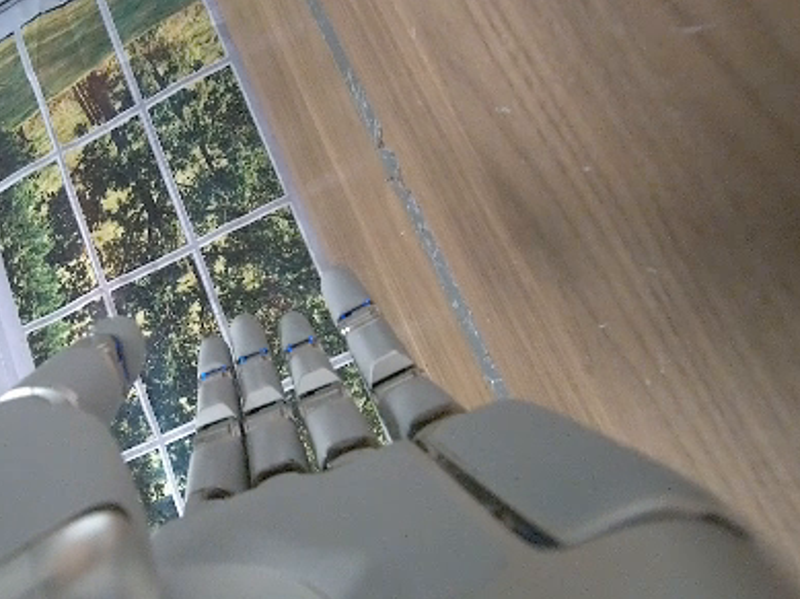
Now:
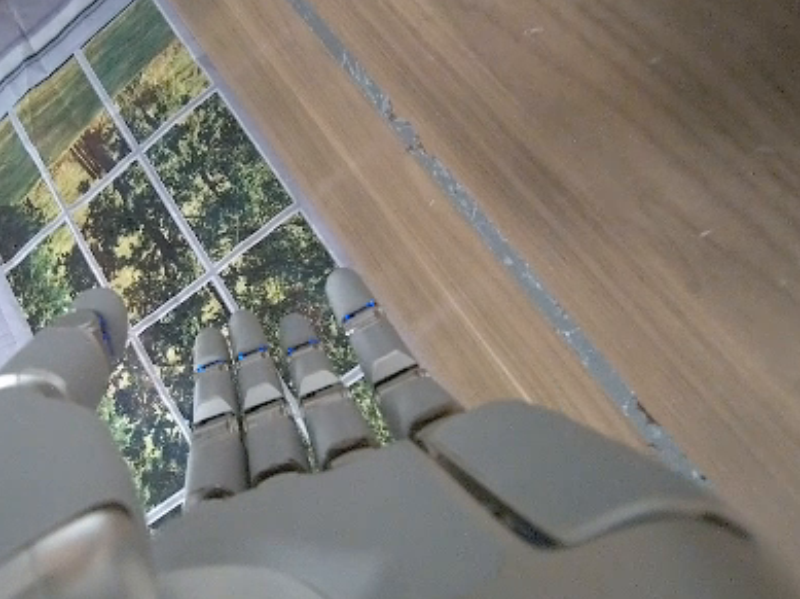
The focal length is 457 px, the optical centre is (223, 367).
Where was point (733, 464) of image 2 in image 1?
hidden
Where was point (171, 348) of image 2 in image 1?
[142, 312]
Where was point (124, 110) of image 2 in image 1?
[134, 60]
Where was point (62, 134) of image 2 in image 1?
[67, 70]
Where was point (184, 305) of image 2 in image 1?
[160, 272]
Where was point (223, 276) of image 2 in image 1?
[203, 252]
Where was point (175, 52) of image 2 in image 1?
[196, 13]
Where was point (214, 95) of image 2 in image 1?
[227, 68]
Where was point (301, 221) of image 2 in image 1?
[288, 215]
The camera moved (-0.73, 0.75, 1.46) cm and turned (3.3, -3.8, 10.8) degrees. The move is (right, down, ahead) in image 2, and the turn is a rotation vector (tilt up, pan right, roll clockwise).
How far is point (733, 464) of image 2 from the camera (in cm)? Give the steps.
In image 1: hidden, so can't triangulate
Depth by eye ≈ 18.6 cm
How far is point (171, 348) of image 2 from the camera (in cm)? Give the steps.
In image 1: (142, 312)
Lens distortion: small
With the camera's turn undone = (142, 312) rotated by (-3.3, 3.8, -10.8) degrees = (167, 352)
Shift in x = 167 − 171 = -4 px, too small to triangulate
Depth by eye ≈ 58.5 cm
